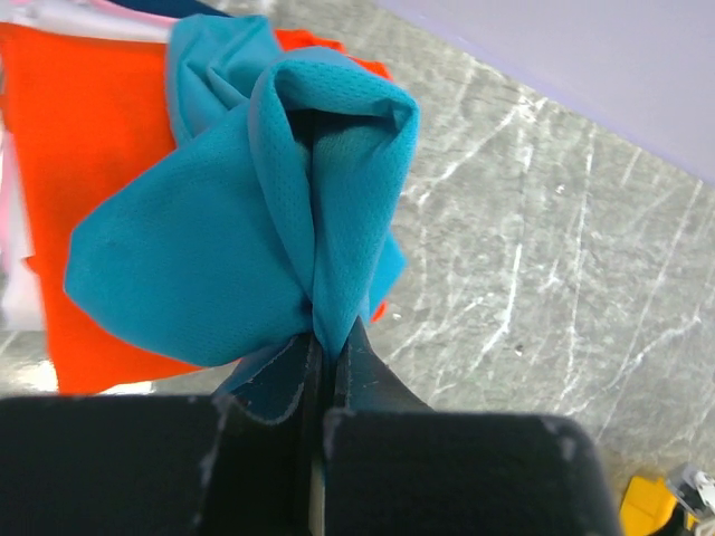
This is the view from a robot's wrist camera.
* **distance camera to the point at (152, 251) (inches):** 5.3
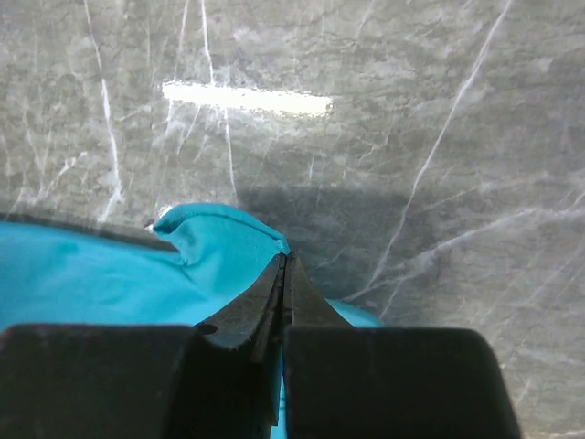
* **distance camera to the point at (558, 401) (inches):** 10.6
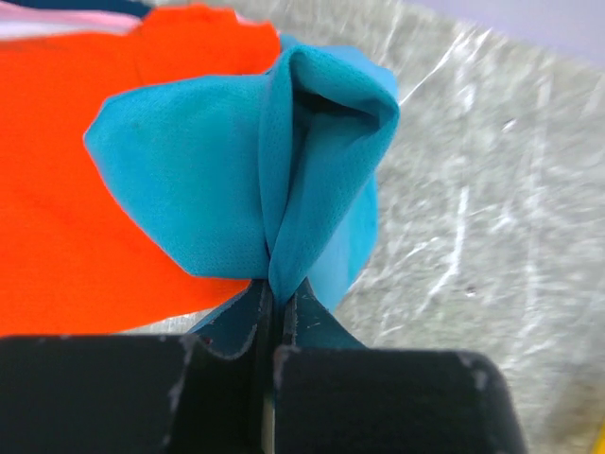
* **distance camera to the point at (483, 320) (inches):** 17.8
